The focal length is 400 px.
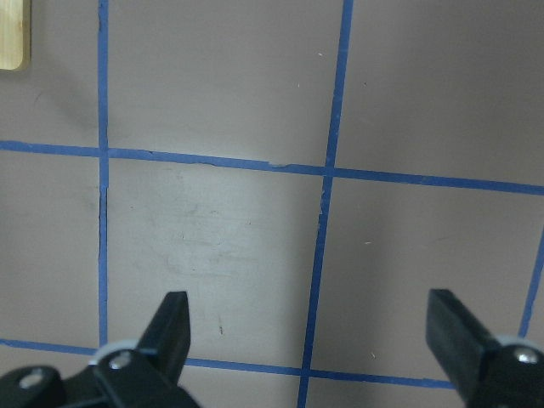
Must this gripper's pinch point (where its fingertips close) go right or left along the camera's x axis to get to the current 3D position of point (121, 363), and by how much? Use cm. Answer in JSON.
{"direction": "left", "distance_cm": 5.0}

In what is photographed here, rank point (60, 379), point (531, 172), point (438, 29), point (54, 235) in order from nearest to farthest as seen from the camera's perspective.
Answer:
point (60, 379), point (438, 29), point (531, 172), point (54, 235)

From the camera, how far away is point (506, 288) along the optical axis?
1.431ft

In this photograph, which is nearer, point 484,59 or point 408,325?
point 484,59

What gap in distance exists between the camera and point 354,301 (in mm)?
444

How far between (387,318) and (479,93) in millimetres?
256

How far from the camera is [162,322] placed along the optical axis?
0.392 feet

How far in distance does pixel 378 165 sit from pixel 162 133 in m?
0.23

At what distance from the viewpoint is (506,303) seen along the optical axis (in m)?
0.44

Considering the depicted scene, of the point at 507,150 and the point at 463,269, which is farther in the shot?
the point at 463,269

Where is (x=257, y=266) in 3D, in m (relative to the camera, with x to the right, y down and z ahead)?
(-0.023, 0.070, 0.439)

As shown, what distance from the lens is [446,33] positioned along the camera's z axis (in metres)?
0.38

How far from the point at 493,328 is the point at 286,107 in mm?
336

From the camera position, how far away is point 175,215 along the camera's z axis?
0.43m

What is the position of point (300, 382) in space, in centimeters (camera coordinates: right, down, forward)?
(2.5, 21.2, 46.7)

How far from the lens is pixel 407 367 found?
45.9cm

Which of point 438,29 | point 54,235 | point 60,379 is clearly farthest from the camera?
point 54,235

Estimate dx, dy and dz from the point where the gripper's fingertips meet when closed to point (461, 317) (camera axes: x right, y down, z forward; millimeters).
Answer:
(44, -4, -40)

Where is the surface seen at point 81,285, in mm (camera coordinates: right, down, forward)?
(-224, 93, 449)

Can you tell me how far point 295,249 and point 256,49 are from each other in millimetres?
210

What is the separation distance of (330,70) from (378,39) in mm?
55

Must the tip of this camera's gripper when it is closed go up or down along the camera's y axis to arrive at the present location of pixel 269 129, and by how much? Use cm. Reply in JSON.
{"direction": "up", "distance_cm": 11.3}

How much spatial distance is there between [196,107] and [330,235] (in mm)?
193

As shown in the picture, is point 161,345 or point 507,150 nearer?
point 161,345

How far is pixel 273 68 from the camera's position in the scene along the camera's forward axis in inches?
15.57

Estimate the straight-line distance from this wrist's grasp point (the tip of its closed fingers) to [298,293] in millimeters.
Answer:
292

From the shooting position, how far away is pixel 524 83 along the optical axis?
0.39 m
